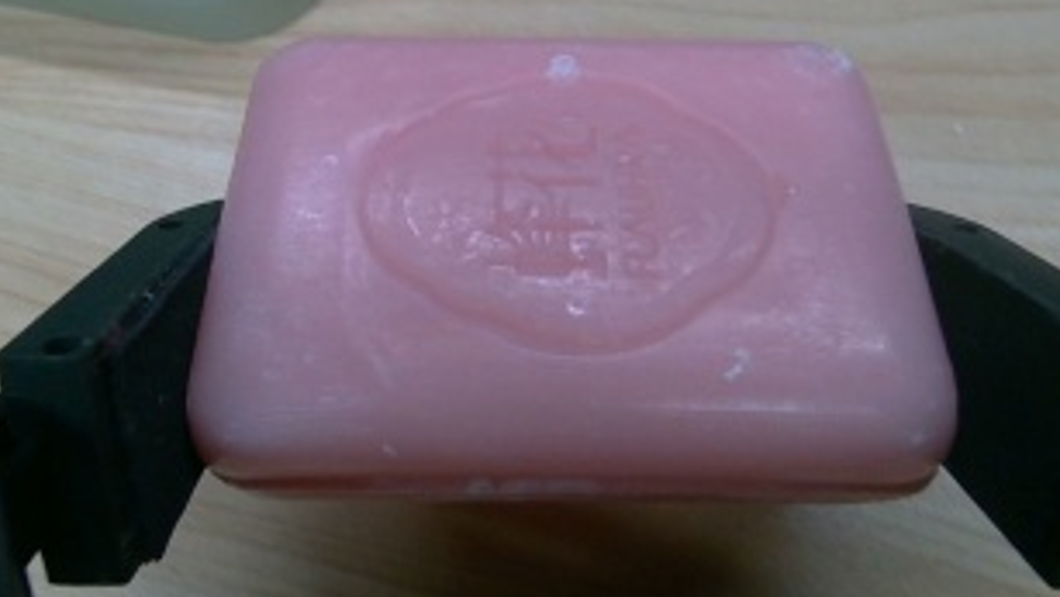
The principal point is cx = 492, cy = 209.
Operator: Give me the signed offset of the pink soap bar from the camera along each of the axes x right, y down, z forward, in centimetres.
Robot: (0.7, 0.7, 7.5)
